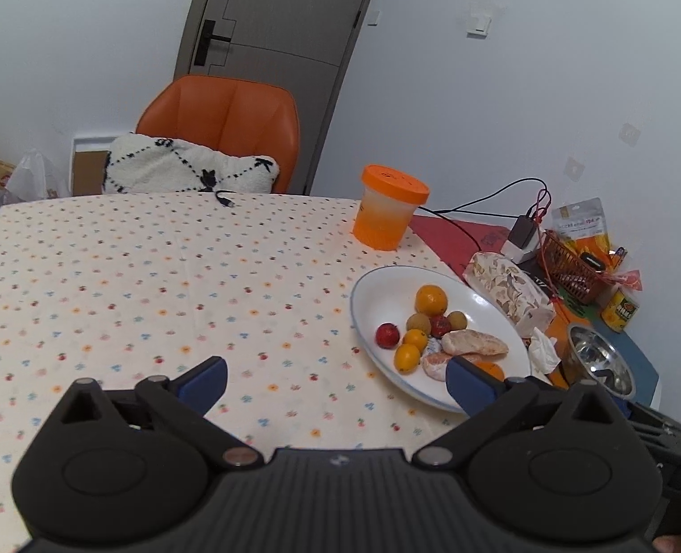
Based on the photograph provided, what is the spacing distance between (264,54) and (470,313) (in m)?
1.58

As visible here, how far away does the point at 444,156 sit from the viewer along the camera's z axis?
1.10 metres

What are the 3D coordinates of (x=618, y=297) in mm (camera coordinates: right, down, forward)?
(627, 45, 554)

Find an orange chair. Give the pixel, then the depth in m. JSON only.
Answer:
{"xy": [225, 116], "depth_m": 0.832}

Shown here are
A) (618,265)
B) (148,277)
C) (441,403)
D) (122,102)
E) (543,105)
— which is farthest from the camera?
(122,102)

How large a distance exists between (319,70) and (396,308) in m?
1.63

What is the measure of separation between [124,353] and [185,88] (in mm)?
850

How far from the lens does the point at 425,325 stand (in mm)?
327

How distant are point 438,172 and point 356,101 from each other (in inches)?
26.99

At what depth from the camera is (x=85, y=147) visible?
1.13 m

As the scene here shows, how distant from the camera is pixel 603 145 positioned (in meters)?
0.61

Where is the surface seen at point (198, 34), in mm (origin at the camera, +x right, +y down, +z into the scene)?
(-649, -1121, 1123)

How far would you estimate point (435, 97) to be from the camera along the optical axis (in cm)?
109.7

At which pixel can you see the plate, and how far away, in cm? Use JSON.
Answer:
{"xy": [381, 290], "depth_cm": 36.1}

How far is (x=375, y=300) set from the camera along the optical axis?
34.7 centimetres

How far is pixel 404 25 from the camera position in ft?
3.82

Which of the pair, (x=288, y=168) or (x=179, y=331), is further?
(x=288, y=168)

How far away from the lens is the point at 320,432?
228mm

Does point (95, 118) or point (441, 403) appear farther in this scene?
point (95, 118)
